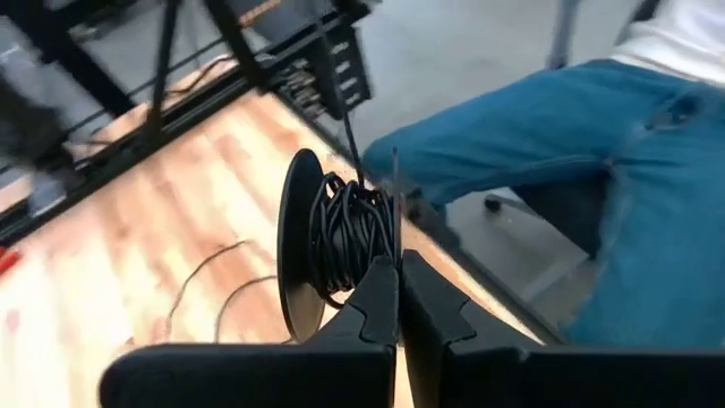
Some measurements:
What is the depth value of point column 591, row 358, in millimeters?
About 35 mm.

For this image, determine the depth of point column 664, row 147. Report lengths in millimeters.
About 563 mm.

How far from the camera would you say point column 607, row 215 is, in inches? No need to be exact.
About 23 in.

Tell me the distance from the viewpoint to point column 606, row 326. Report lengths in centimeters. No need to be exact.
About 44 cm.

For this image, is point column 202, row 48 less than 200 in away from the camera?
Yes.

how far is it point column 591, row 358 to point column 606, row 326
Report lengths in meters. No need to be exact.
About 0.50 m.

